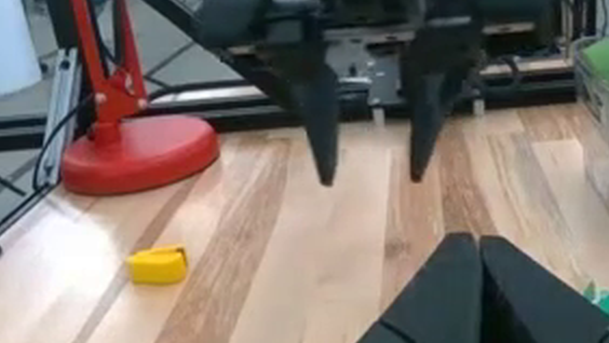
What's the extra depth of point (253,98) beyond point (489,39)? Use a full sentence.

Seen from the camera, point (253,98) lies further off than point (489,39) by about 18.0 inches.

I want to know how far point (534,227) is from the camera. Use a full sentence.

From where the picture was taken, point (534,227) is about 19.2 inches away.

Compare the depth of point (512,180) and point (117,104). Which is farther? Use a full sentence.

As for point (512,180) and point (117,104), the farther away is point (117,104).

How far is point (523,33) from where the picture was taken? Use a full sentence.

The camera is separated from point (523,33) by 14.1 inches.

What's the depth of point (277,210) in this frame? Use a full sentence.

Point (277,210) sits 23.0 inches from the camera.

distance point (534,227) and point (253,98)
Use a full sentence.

Taking depth into account, point (534,227) and point (253,98) are 16.8 inches apart.

